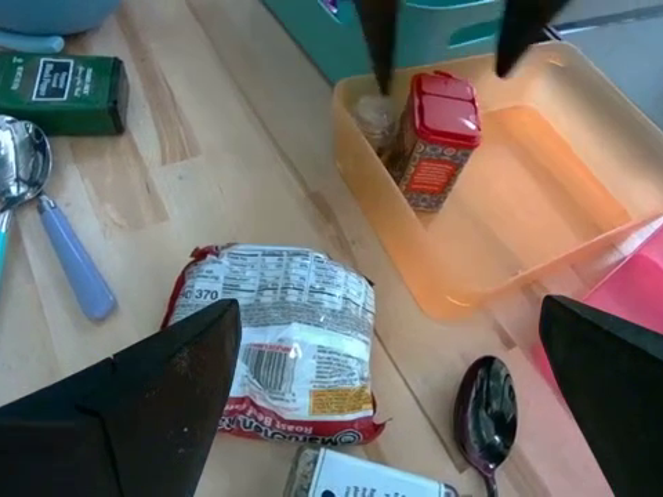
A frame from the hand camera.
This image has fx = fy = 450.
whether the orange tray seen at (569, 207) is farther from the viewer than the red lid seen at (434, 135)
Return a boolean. True
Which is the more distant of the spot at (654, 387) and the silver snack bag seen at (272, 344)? The silver snack bag seen at (272, 344).
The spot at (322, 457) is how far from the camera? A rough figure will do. Around 9 inches.
